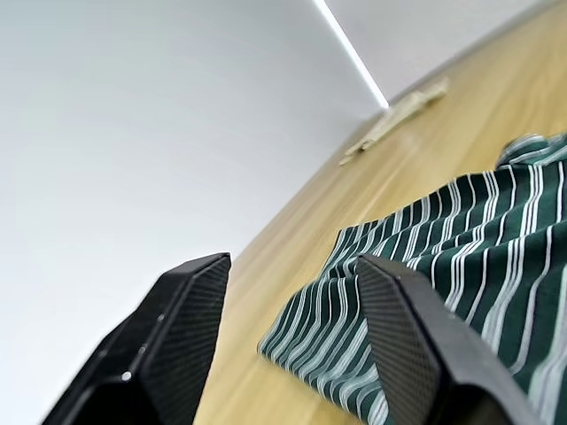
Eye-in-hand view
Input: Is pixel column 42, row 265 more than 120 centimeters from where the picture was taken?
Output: No
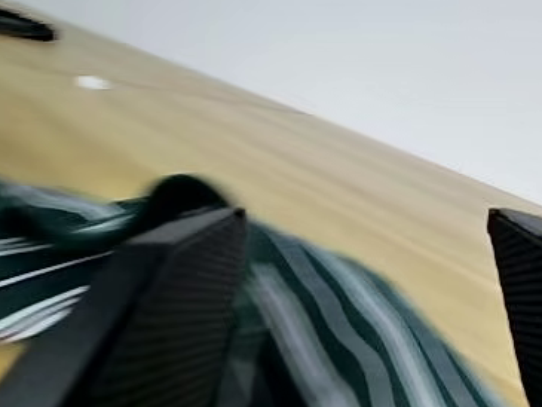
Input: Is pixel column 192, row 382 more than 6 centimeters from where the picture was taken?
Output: Yes
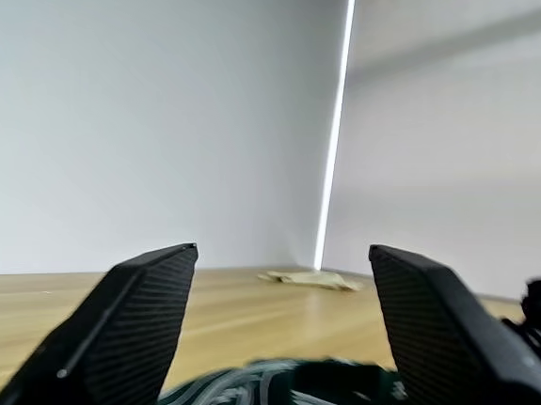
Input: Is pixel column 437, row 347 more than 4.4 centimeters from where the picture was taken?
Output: Yes
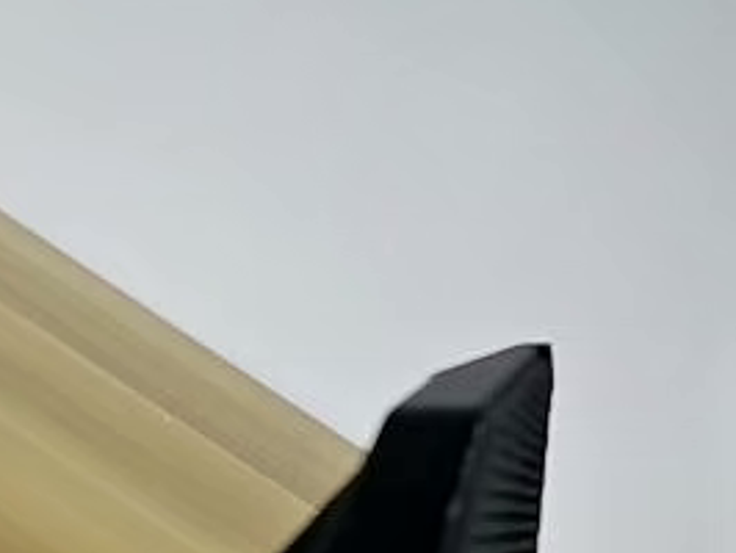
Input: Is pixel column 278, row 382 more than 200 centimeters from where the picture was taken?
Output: No
